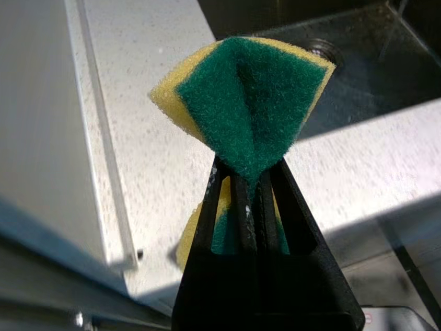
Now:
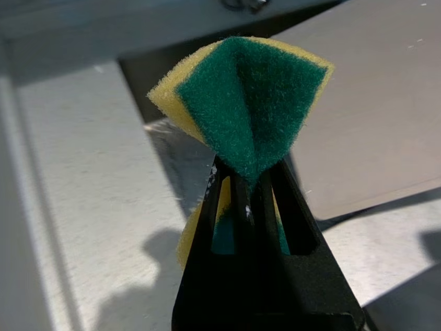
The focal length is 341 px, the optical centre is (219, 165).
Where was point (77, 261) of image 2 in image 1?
[120, 116]
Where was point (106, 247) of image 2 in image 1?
[151, 106]
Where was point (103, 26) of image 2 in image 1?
out of view
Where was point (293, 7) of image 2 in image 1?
out of view
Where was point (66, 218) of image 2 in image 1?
[113, 79]
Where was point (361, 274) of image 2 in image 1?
out of view
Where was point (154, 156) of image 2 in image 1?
[209, 31]
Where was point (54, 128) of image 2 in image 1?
[110, 4]
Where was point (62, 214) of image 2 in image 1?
[110, 75]
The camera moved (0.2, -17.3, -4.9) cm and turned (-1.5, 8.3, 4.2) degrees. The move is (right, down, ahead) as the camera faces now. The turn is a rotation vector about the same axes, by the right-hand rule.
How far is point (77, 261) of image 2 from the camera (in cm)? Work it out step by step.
In image 1: (120, 116)
Lens distortion: small
With the camera's turn undone = (120, 116) rotated by (1.5, -8.3, -4.2) degrees = (59, 114)
Disparity in y = 114 − 261 = -147 px
Pixels from centre = 114 − 165 = -51 px
Depth = (focal length × move down − pixels from centre × move ahead) / disparity = (341 × (-17.3) − (-51) × (-4.9)) / (-147) = (-5899.3 − 249.9) / (-147) = -6149.2 / (-147) = 41.8 cm
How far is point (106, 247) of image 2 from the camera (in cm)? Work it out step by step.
In image 1: (151, 106)
Lens distortion: small
With the camera's turn undone = (151, 106) rotated by (1.5, -8.3, -4.2) degrees = (93, 101)
Disparity in y = 101 − 247 = -146 px
Pixels from centre = 101 − 165 = -64 px
Depth = (focal length × move down − pixels from centre × move ahead) / disparity = (341 × (-17.3) − (-64) × (-4.9)) / (-146) = (-5899.3 − 313.6) / (-146) = -6212.9 / (-146) = 42.6 cm
